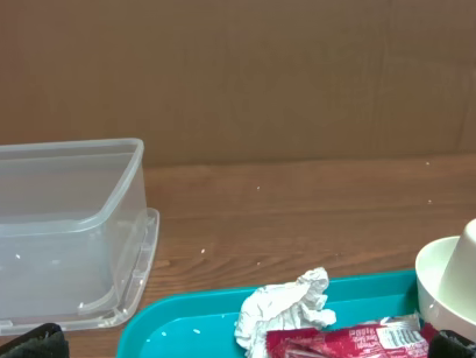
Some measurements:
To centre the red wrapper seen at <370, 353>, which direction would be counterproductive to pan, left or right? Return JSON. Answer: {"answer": "left"}
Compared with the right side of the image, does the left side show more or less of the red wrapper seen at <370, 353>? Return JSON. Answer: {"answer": "less"}
